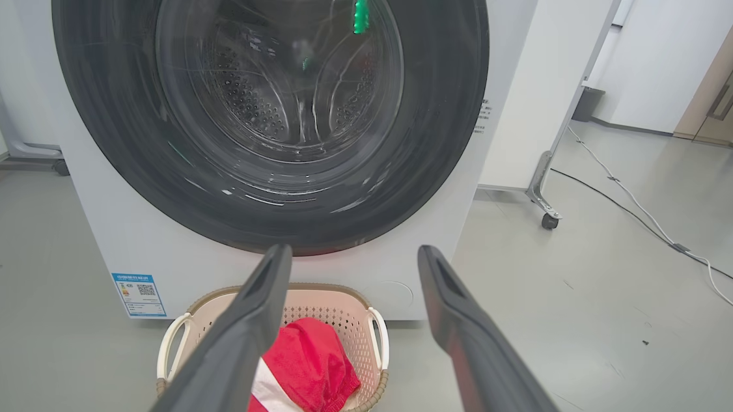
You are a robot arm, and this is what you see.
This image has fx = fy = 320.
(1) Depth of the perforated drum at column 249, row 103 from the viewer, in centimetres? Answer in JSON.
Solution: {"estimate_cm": 43}
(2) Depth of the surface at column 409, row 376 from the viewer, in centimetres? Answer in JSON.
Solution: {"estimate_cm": 55}
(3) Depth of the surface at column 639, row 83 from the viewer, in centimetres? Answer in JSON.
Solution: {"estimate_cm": 240}
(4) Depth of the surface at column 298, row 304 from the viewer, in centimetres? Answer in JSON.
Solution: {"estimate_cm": 53}
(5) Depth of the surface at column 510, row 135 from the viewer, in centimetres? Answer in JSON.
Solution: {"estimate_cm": 105}
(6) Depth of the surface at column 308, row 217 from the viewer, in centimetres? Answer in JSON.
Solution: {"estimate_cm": 44}
